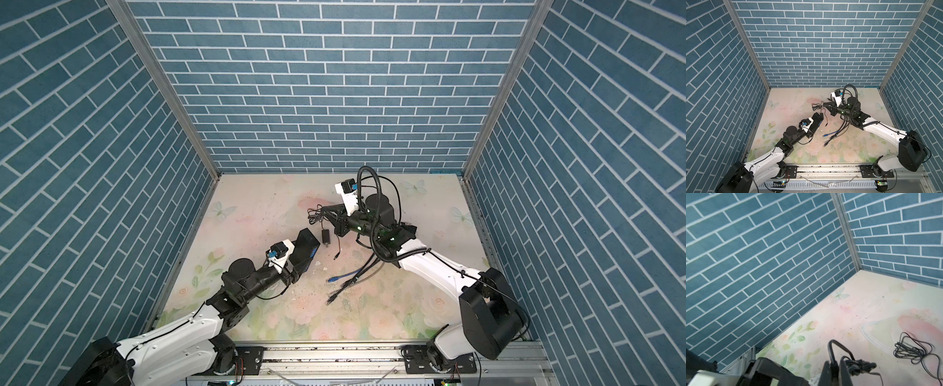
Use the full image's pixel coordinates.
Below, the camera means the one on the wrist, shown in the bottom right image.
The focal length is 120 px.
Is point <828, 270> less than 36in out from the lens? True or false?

True.

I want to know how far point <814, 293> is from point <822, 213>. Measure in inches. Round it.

Approximately 15in.

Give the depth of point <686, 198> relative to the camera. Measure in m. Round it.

Approximately 0.48m.

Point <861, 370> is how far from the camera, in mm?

Approximately 126mm.

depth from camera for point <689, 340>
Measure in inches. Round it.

Approximately 23in.

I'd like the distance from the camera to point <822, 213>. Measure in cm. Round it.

Approximately 64cm.

